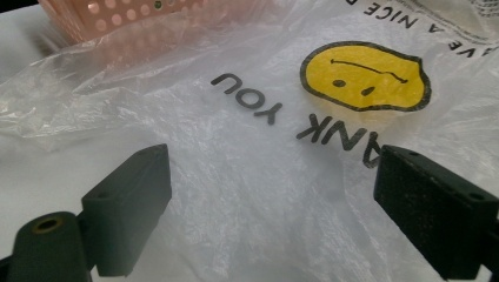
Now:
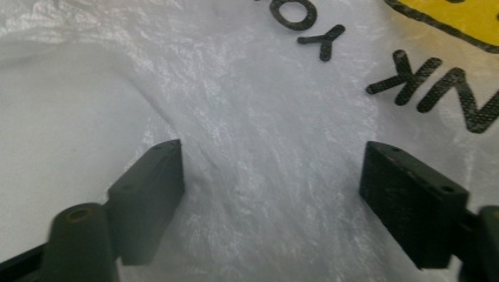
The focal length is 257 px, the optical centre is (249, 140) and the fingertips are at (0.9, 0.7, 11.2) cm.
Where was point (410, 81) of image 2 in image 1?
[317, 129]
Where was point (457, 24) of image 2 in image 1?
[341, 98]
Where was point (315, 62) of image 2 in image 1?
[265, 125]
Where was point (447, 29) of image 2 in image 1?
[335, 101]
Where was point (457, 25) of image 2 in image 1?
[341, 98]
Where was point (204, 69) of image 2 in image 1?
[198, 136]
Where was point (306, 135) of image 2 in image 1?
[262, 166]
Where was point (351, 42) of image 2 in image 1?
[286, 112]
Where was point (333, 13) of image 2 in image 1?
[275, 97]
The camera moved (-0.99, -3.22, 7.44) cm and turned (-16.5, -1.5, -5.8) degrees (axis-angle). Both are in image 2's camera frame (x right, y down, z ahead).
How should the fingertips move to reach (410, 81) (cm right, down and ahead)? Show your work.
Same point in image 1: (317, 129)
Lens distortion: small
Without the rotation = (317, 129) rotated by (16.5, 1.5, 5.8) degrees = (333, 59)
Disparity in x = 333 - 410 = -77 px
Pixels from centre = 333 - 249 = 84 px
Depth = (focal length * move right - pixels from centre * move ahead) / disparity = (257 * (-0.99) - 84 * 7.44) / (-77) = (-254.43 - 624.96) / (-77) = -879.39 / (-77) = 11.4 cm
Right of the camera = (x - centre x) * depth / focal length = (410 - 249) * 11.4 / 257 = 7.1 cm
Down from the camera = (y - centre y) * depth / focal length = (81 - 140) * 11.4 / 257 = -2.6 cm
Offset = (right, down, depth) - fingertips = (7.1, -2.6, 11.4) - (0.9, 0.7, 11.2) = (6.2, -3.3, 0.2) cm
Between the fingers? no
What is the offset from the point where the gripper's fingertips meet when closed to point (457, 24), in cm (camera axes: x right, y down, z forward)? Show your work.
Same point in image 1: (341, 98)
Lens distortion: small
Without the rotation = (341, 98) rotated by (16.5, 1.5, 5.8) degrees = (366, 26)
Disparity in x = 366 - 457 = -91 px
Pixels from centre = 366 - 249 = 117 px
Depth = (focal length * move right - pixels from centre * move ahead) / disparity = (257 * (-0.99) - 117 * 7.44) / (-91) = (-254.43 - 870.48) / (-91) = -1124.91 / (-91) = 12.4 cm
Right of the camera ≈ 10.2 cm
Down from the camera ≈ -5.7 cm
Offset = (right, down, depth) - fingertips = (10.2, -5.7, 12.4) - (0.9, 0.7, 11.2) = (9.3, -6.4, 1.2) cm
Between the fingers? no
